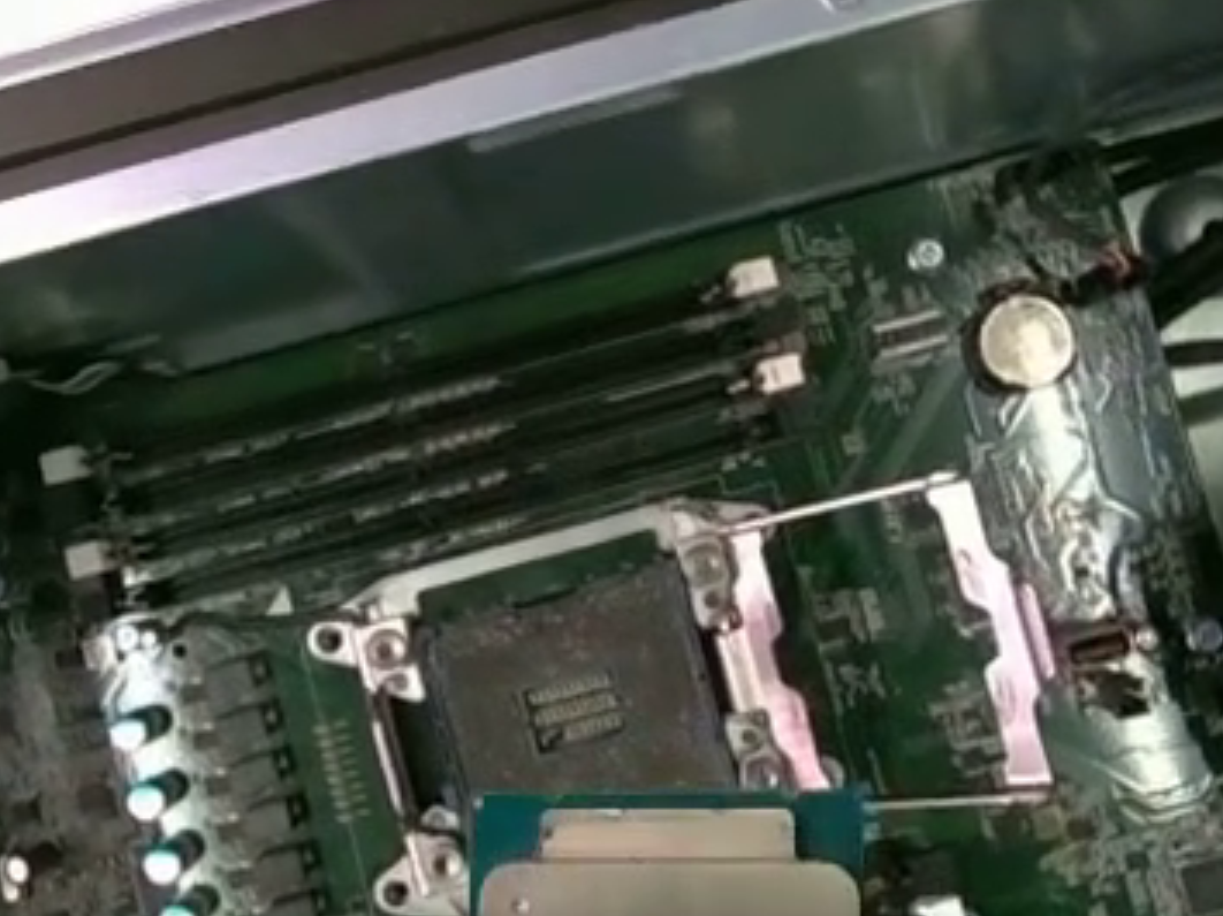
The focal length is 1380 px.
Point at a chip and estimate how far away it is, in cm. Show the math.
Pixel: (575, 693)
Endpoints: (451, 741), (707, 671)
Span in the image = sqrt((707 - 451)^2 + (741 - 671)^2) = 265 px
True span ≈ 5.6 cm
Distance from the camera = focal length * true span / span in the image = 1380 * 5.6 / 265 = 29.2 cm
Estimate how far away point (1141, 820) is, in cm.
29.2
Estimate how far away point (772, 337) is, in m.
0.282
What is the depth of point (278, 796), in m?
0.290
